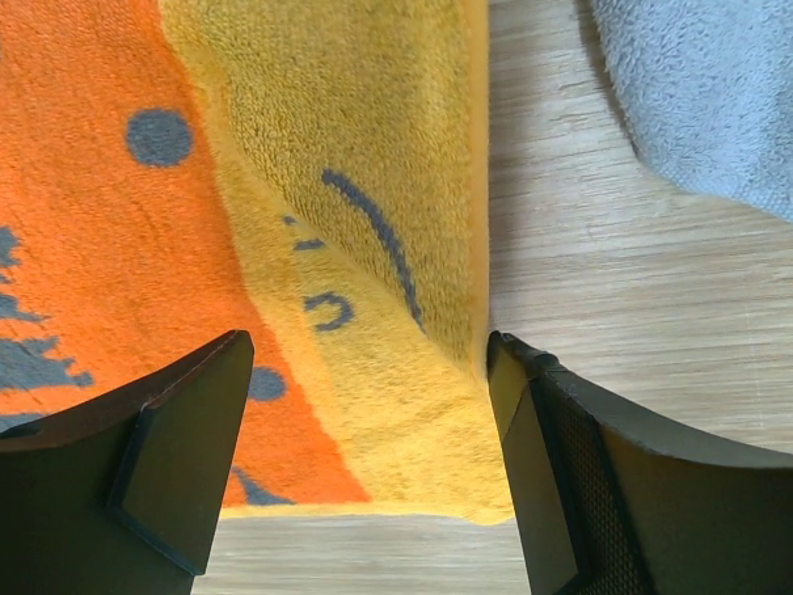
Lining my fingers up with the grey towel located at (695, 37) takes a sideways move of 7.4 cm to the right.
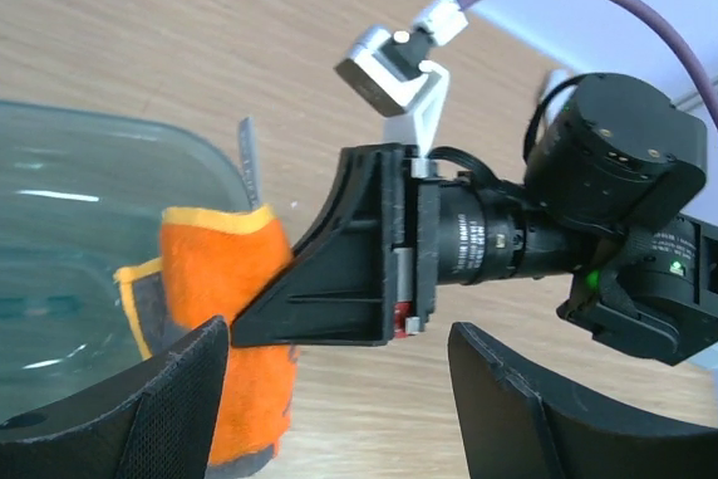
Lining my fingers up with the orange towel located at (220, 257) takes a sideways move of 6.0 cm to the left.
